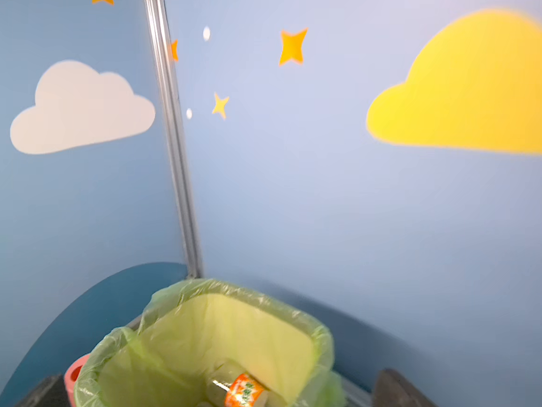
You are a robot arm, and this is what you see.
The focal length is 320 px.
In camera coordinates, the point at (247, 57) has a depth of 55 centimetres.
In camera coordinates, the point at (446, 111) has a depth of 40 centimetres.
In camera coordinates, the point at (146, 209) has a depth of 74 centimetres.
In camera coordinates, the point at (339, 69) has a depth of 46 centimetres.
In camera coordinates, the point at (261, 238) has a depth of 67 centimetres.
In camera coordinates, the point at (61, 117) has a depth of 56 centimetres.
